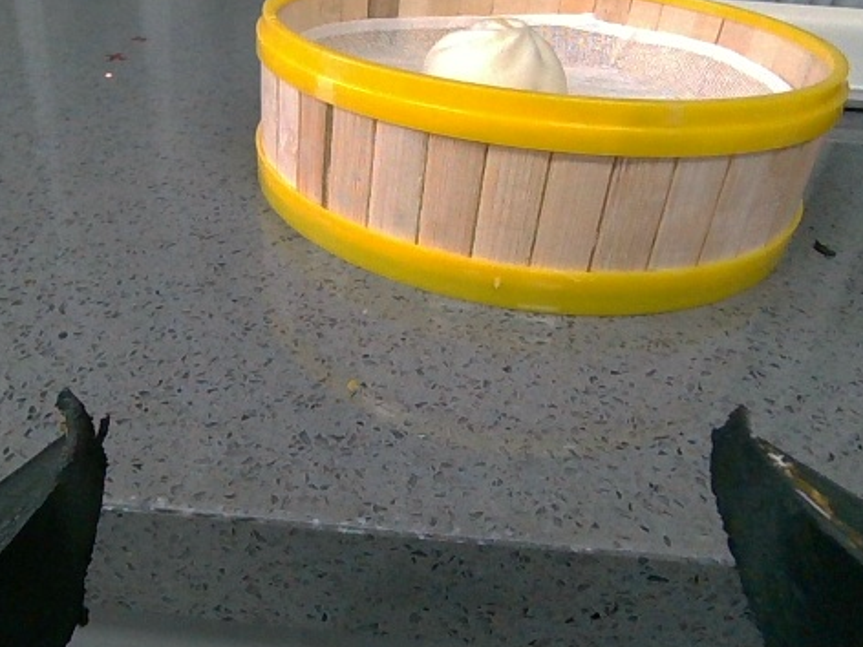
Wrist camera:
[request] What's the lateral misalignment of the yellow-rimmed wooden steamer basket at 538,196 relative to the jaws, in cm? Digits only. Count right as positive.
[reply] +5.0
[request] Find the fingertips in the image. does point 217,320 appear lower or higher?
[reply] higher
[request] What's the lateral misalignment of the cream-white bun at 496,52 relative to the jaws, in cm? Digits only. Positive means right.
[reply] +5.1
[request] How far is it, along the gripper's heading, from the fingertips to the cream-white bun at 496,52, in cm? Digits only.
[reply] 20.3
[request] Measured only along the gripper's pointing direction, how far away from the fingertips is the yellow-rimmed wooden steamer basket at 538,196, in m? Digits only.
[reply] 0.119
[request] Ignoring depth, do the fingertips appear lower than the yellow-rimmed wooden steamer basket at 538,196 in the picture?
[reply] yes
